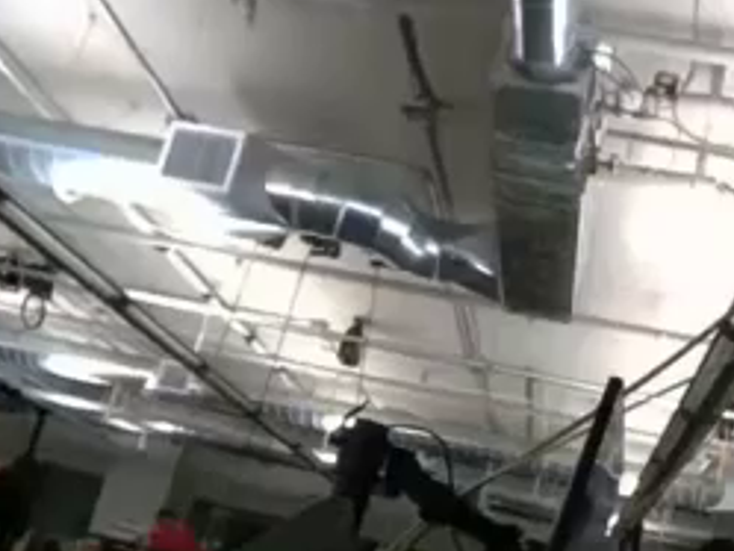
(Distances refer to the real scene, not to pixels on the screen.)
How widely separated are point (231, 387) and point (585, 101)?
9.836 ft

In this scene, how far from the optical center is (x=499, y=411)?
198.15 inches

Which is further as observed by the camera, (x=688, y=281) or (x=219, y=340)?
(x=219, y=340)

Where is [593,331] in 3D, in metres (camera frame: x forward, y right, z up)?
(4.366, 1.060, -0.260)

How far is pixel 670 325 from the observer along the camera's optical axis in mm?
4005

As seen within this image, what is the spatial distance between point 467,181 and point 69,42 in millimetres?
1431

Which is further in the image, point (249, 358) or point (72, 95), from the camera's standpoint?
point (249, 358)

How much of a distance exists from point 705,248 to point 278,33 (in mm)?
1640

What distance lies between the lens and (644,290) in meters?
3.799

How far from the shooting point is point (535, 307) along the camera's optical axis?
12.046 feet

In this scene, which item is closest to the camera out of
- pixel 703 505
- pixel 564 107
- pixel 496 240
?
pixel 564 107

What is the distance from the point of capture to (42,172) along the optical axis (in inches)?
146.94

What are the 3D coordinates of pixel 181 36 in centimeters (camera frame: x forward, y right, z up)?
(324.6, -58.0, 75.5)

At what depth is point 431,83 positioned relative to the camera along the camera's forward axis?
308.8 cm

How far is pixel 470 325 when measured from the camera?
4706mm

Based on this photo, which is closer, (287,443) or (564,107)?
(564,107)

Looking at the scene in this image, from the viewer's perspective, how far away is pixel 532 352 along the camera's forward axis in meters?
4.734

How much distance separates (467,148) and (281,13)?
0.780m

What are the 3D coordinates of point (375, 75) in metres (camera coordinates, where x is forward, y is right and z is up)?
(3.135, 0.039, 0.629)

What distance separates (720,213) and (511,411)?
7.070 feet

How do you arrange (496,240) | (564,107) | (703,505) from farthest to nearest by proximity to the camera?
1. (703,505)
2. (496,240)
3. (564,107)

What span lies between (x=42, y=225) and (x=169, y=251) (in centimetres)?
57.2

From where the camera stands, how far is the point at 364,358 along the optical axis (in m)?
5.085
